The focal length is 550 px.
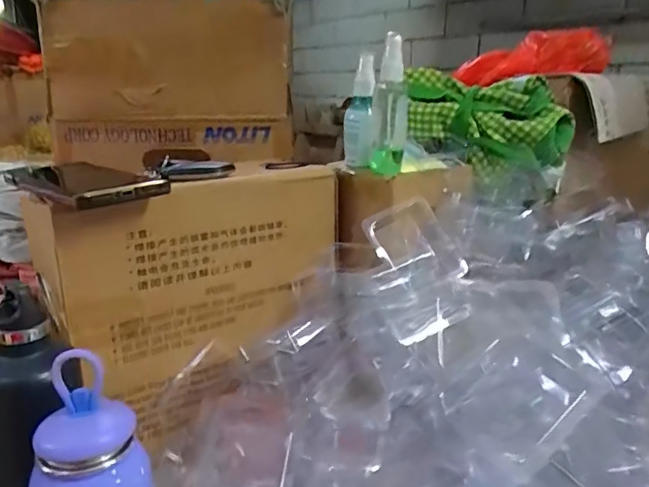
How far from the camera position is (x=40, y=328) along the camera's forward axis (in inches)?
15.57

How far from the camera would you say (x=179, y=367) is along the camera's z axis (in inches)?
20.90

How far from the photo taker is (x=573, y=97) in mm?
697

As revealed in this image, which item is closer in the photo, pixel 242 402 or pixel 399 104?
pixel 242 402

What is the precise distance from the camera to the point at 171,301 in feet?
1.655

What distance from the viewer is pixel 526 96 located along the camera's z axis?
64.7 centimetres

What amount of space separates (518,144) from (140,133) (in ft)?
1.557

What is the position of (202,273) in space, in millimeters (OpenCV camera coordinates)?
(-116, 28, 520)

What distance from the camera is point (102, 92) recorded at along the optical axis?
786mm

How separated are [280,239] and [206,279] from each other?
0.287ft

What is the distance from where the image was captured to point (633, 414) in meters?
0.401

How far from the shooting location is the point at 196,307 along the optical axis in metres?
0.523

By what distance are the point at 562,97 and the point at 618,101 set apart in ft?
0.275

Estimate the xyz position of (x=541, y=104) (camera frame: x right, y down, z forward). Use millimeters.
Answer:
(244, -155, 617)

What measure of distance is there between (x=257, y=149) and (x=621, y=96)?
0.495 meters

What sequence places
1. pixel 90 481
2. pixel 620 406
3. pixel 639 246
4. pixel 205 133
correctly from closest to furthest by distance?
pixel 90 481, pixel 620 406, pixel 639 246, pixel 205 133

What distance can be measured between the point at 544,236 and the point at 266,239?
0.937 ft

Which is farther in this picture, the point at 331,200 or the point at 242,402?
the point at 331,200

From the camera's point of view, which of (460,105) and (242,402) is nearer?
(242,402)

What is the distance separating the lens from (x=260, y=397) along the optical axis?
1.600ft

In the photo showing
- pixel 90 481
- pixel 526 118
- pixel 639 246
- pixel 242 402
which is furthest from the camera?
pixel 526 118

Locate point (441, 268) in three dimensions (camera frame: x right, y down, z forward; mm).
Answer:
(108, 23, 507)

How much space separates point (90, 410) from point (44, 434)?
0.095ft
